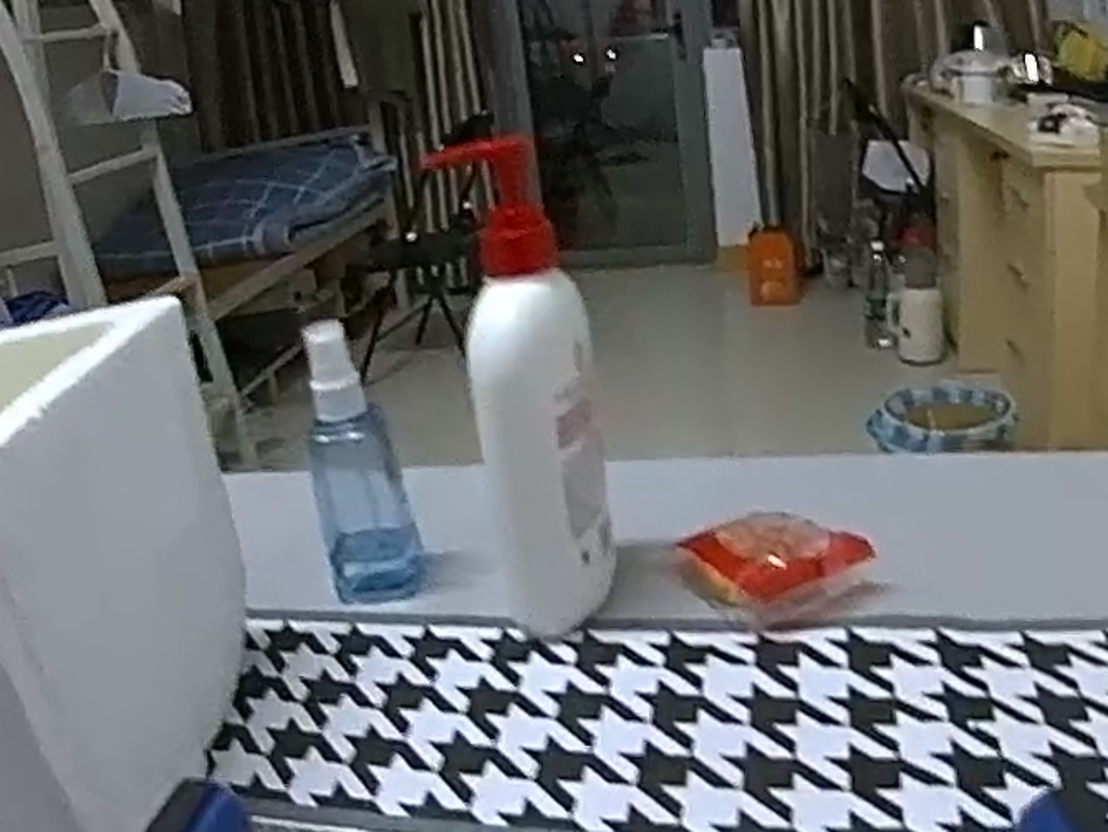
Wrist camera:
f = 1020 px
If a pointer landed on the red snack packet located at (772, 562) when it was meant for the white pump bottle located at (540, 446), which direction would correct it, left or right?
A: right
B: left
B
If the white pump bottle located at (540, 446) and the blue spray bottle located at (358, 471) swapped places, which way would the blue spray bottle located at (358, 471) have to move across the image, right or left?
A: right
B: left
A
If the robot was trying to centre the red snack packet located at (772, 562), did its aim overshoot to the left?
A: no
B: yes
B
